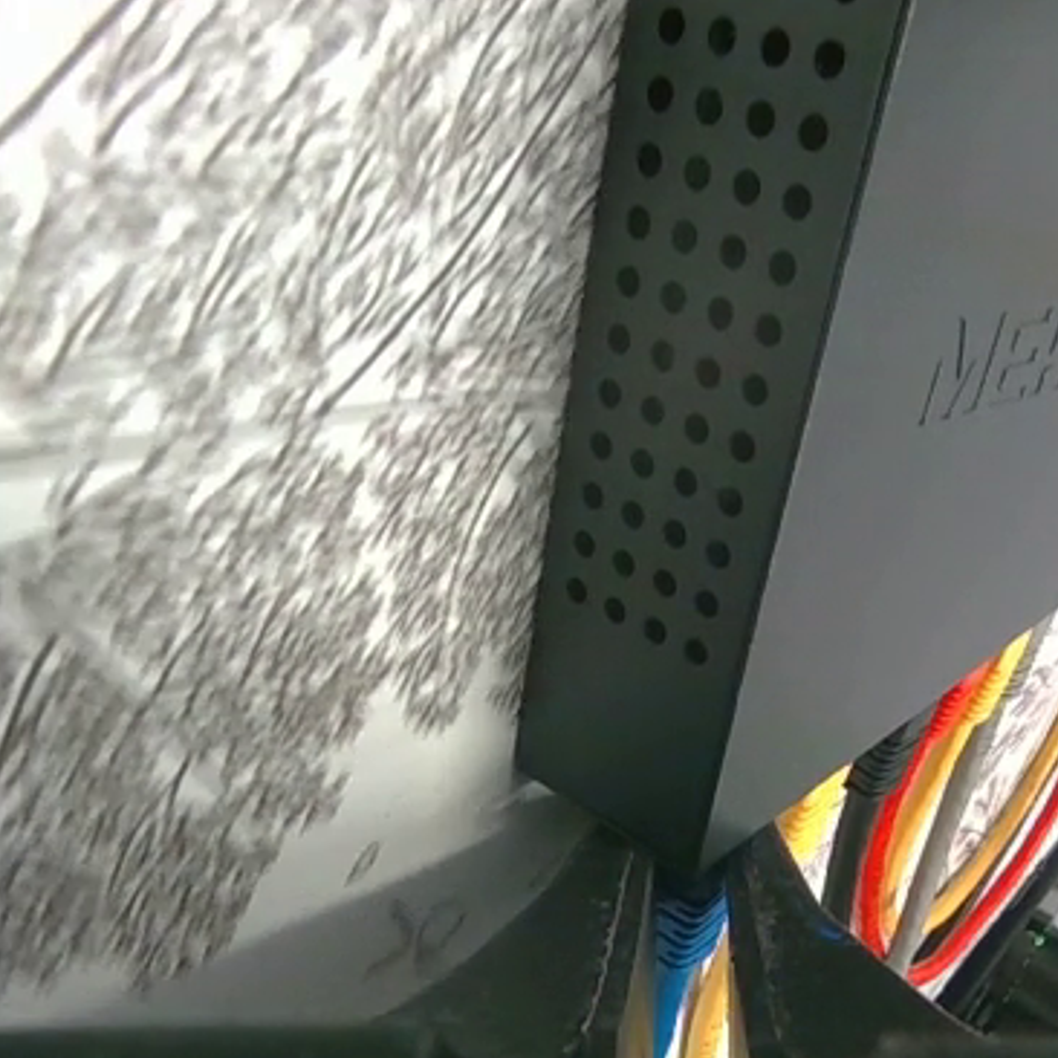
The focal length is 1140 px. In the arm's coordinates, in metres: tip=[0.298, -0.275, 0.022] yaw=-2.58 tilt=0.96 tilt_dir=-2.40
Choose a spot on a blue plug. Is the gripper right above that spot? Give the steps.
Blue plug: pixel (686, 935)
Spot straight below the gripper: (655, 808)
Error right in the picture: about -0.014 m (as if seen from straight overhead; perspective puts the point's pixel right of the landing spot)
Error up in the picture: about 0.000 m
Picture right, in the arm's axes = (cos(yaw), sin(yaw)) = (cos(-2.58), sin(-2.58)) = (-0.846, -0.533)
Picture up, in the arm's axes = (-sin(yaw), cos(yaw)) = (0.533, -0.846)
Move = error right * picture right + error up * picture up = -0.014 * (-0.846, -0.533) + 0.000 * (0.533, -0.846) = (0.012, 0.007) m
New position = tip + move = (0.298, -0.275) + (0.012, 0.007) = (0.310, -0.268) m
Distance to move = sqrt(0.012^2 + 0.007^2) = 0.014 m
Lined up (within 0.02 m)? 0.014 < 0.02, so yes
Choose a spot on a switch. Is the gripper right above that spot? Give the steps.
Switch: pixel (955, 365)
Spot straight below the gripper: (655, 808)
Error right in the picture: about 0.026 m
Error up in the picture: about 0.059 m
Picture right, in the arm's axes = (cos(yaw), sin(yaw)) = (cos(-2.58), sin(-2.58)) = (-0.846, -0.533)
Picture up, in the arm's axes = (-sin(yaw), cos(yaw)) = (0.533, -0.846)
Move = error right * picture right + error up * picture up = 0.026 * (-0.846, -0.533) + 0.059 * (0.533, -0.846) = (0.009, -0.064) m
New position = tip + move = (0.298, -0.275) + (0.009, -0.064) = (0.307, -0.339) m
Distance to move = sqrt(0.009^2 + (-0.064)^2) = 0.065 m
Lined up (within 0.02 m)? 0.065 >= 0.02, so no
